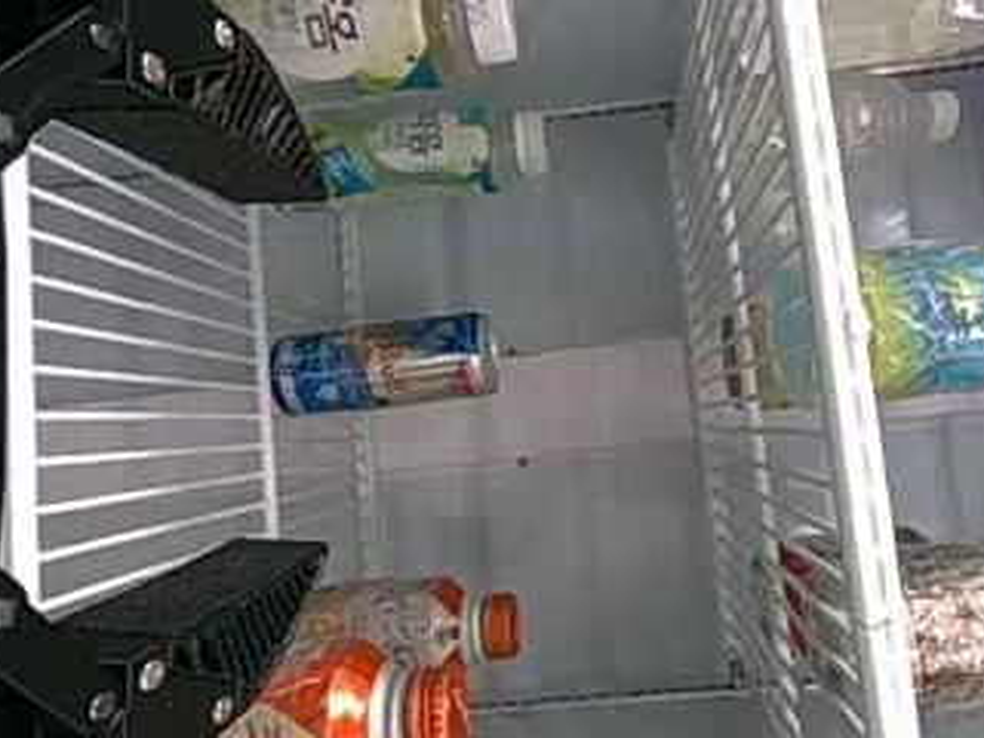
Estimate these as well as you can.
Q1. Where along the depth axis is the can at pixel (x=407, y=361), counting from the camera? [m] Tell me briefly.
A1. Relative to the camera, the can at pixel (x=407, y=361) sits at a depth of 0.390 m.

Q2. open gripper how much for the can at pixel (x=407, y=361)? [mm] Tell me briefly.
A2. Measured across, the can at pixel (x=407, y=361) comes to 48 mm.

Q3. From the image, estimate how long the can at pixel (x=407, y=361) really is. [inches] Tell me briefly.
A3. The maximum extent of the can at pixel (x=407, y=361) is roughly 5.3 in.

